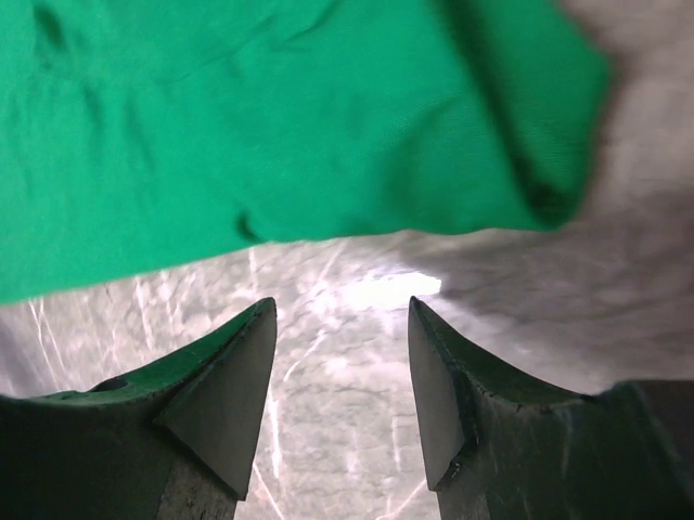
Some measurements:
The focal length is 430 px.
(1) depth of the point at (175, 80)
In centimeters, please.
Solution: approx. 18.3cm
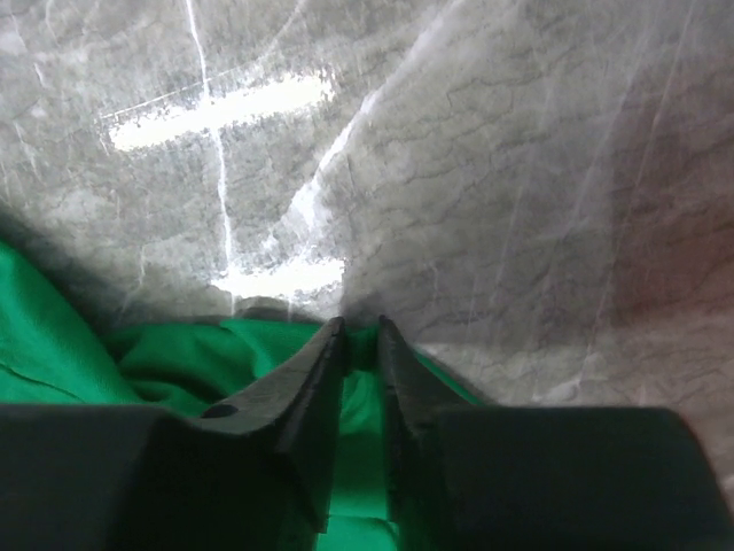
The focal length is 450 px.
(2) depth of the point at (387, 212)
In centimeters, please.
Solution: approx. 13.5cm
